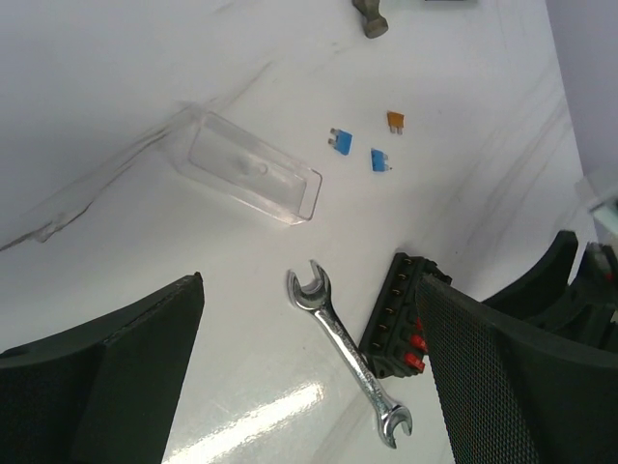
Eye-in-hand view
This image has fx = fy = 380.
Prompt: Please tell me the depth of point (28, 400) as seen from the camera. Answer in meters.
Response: 0.061 meters

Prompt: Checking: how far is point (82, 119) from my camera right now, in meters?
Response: 0.210 meters

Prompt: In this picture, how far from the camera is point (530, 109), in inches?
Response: 20.6 inches

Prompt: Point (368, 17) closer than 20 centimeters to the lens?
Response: nope

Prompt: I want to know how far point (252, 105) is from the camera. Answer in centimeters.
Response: 27.2 centimeters

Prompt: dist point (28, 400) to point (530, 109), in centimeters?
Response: 61.8 centimeters

